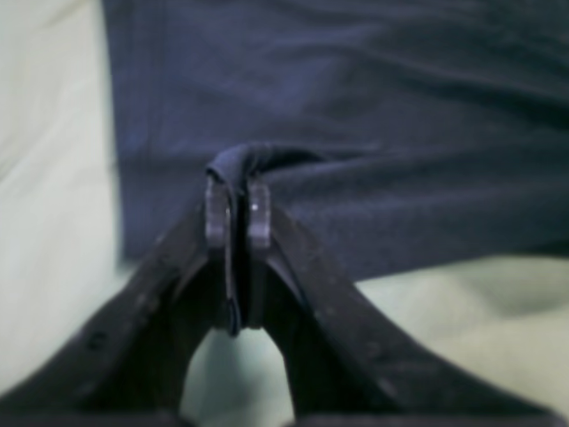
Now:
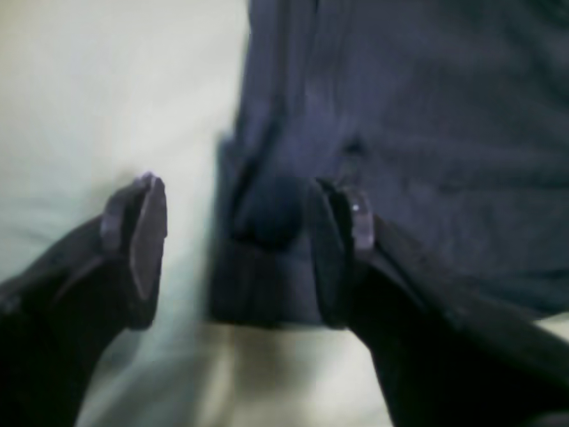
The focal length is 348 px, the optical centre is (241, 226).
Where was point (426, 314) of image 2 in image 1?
on the gripper
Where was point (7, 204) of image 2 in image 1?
out of view
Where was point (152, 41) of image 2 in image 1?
out of view
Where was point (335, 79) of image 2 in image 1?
out of view
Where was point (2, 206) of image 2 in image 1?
out of view
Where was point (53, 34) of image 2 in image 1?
out of view
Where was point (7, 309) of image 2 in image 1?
on the gripper
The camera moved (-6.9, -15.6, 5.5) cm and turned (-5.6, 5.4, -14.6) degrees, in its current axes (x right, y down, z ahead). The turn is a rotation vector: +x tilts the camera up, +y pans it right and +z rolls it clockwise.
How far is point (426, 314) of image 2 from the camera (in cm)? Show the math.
In image 1: it moves with the camera, so can't triangulate
Depth: about 6.3 cm
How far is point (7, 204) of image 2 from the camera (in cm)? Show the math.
In image 1: out of view, so can't triangulate
Depth: about 12.8 cm
